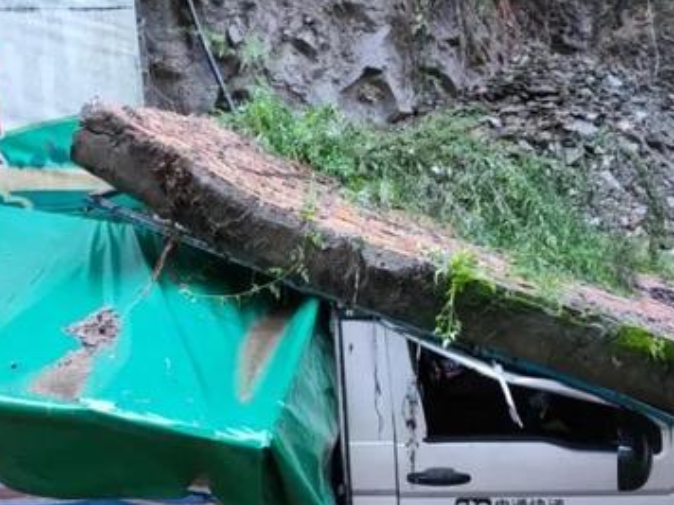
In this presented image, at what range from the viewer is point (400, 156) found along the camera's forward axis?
272 inches

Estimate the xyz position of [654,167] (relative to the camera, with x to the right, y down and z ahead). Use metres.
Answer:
(2.59, -0.70, 8.36)

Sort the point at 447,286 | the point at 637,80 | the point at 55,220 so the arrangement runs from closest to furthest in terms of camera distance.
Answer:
the point at 447,286 → the point at 55,220 → the point at 637,80

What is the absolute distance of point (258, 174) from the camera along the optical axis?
171 inches

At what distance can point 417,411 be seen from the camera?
3.78 metres

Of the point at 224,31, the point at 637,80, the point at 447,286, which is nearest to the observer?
the point at 447,286

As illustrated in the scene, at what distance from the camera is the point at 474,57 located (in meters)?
8.82

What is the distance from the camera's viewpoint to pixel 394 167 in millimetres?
6641

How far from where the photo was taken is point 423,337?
373 cm

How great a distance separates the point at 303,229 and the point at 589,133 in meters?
5.15

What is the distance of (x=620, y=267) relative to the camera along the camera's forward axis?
5193 mm

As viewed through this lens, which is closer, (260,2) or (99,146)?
(99,146)

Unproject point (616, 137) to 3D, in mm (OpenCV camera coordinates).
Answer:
(2298, -957, 8374)

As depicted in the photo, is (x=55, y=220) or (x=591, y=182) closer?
(x=55, y=220)

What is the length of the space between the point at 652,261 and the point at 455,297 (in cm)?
268

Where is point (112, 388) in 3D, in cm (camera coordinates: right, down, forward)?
(-69, 42, 298)

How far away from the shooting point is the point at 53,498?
3041 mm

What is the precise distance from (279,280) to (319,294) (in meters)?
0.16

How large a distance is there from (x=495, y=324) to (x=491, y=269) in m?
0.37

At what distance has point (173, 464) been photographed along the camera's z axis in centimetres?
290

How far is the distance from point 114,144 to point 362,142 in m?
2.94

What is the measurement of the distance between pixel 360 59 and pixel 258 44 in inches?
36.5

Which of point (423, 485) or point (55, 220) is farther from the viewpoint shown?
point (55, 220)
